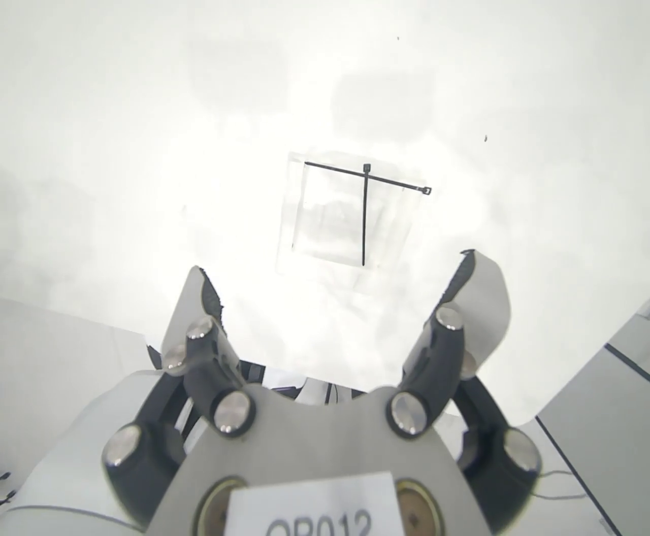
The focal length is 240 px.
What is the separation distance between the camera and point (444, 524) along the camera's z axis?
4.9cm

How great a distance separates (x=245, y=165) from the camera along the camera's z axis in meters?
0.19

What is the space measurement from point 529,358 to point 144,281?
0.42 m

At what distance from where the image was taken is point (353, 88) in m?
0.16

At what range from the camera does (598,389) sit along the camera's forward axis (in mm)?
679

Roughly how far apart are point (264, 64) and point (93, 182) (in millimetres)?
195

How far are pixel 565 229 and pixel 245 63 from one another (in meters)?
0.28

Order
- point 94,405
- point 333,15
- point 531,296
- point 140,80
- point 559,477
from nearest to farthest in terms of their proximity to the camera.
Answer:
point 333,15, point 140,80, point 531,296, point 94,405, point 559,477

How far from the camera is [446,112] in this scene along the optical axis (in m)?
0.16

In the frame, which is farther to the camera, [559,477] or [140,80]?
[559,477]

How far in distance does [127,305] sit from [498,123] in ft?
1.32

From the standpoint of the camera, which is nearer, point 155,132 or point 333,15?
point 333,15

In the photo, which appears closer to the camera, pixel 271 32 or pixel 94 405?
pixel 271 32

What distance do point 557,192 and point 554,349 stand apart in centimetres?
16.1

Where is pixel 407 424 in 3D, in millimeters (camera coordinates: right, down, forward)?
(19, 40, 55)

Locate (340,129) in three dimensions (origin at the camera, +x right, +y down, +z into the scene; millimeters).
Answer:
(10, -97, 175)

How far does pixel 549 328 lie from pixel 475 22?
26.1 centimetres

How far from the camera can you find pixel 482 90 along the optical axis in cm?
15.7

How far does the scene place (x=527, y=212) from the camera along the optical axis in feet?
0.61

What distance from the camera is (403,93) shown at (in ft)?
0.53

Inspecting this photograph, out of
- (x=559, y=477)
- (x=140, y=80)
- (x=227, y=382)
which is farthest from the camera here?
(x=559, y=477)

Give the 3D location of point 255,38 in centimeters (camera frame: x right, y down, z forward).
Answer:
(-5.0, -15.1, 15.7)

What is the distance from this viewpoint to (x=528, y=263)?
0.658ft
